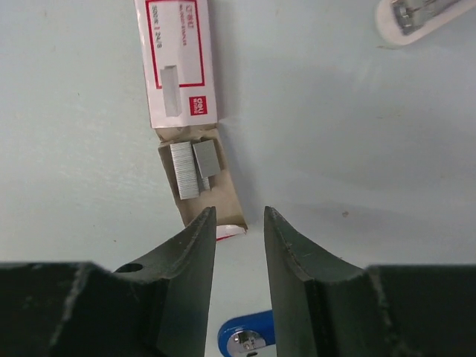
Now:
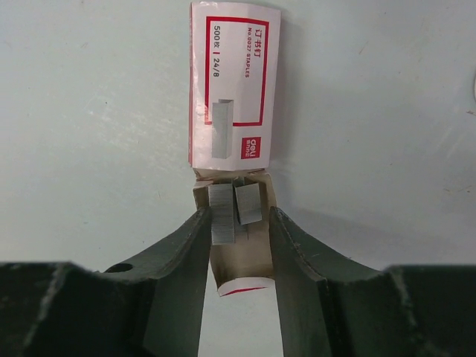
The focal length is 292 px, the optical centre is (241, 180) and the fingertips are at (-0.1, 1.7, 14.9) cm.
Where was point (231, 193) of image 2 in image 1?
[190, 151]
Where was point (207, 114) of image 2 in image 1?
[157, 80]
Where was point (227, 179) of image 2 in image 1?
[186, 139]
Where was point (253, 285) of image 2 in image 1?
[225, 234]
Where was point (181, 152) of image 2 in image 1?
[147, 126]
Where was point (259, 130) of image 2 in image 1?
[203, 90]
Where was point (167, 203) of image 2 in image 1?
[144, 172]
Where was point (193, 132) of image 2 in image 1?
[148, 98]
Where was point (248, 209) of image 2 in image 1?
[207, 163]
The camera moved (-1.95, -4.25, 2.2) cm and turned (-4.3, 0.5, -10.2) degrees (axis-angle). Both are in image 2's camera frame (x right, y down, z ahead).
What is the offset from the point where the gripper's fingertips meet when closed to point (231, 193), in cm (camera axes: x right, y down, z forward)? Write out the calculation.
Match in image 1: (190, 151)
Lens distortion: small
With the camera's turn undone = (190, 151) rotated by (4.3, -0.5, 10.2) degrees = (195, 120)
Parallax in y = 120 - 193 = -73 px
Pixels from centre = 120 - 180 = -60 px
Depth = (focal length × move down - pixels from centre × move ahead) / parallax = (292 × (-4.25) - (-60) × 2.2) / (-73) = (-1241 - (-132)) / (-73) = -1109 / (-73) = 15.2 cm
Right of the camera = (x - centre x) × depth / focal length = (231 - 241) × 15.2 / 292 = -0.5 cm
Down from the camera = (y - centre y) × depth / focal length = (193 - 180) × 15.2 / 292 = 0.7 cm
Offset = (right, down, depth) - fingertips = (-0.5, 0.7, 15.2) - (-0.1, 1.7, 14.9) = (-0.4, -1.0, 0.3) cm
Is that point where the fingertips would close? maybe
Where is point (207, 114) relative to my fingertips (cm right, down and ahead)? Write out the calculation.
Match in image 1: (157, 80)
Lens distortion: small
With the camera's turn undone = (157, 80) rotated by (4.3, -0.5, 10.2) degrees = (173, 40)
Parallax in y = 40 - 114 = -74 px
Pixels from centre = 40 - 180 = -140 px
Depth = (focal length × move down - pixels from centre × move ahead) / parallax = (292 × (-4.25) - (-140) × 2.2) / (-74) = (-1241 - (-308)) / (-74) = -933 / (-74) = 12.6 cm
Right of the camera = (x - centre x) × depth / focal length = (207 - 241) × 12.6 / 292 = -1.5 cm
Down from the camera = (y - centre y) × depth / focal length = (114 - 180) × 12.6 / 292 = -2.8 cm
Offset = (right, down, depth) - fingertips = (-1.5, -2.8, 12.6) - (-0.1, 1.7, 14.9) = (-1.4, -4.5, -2.3) cm
Is that point where the fingertips would close? no
